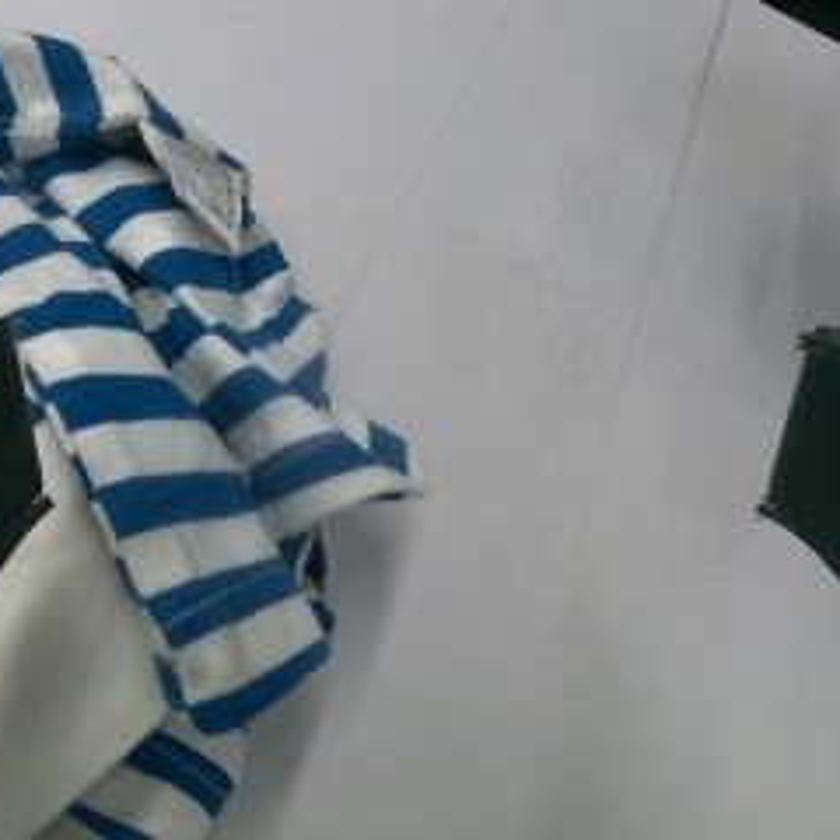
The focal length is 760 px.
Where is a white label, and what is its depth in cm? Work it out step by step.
Pixel: (208, 183)
Edge pixels: (147, 123), (239, 214)
Size in pixels = √((239 − 147)² + (214 − 123)²) = 129 px
Physical size ≈ 2.8 cm
Depth = focal length × physical size ÷ size in pixels = 760 × 2.8 ÷ 129 = 16.5 cm
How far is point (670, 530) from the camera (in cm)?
23.2
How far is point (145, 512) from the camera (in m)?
0.12
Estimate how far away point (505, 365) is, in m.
0.24
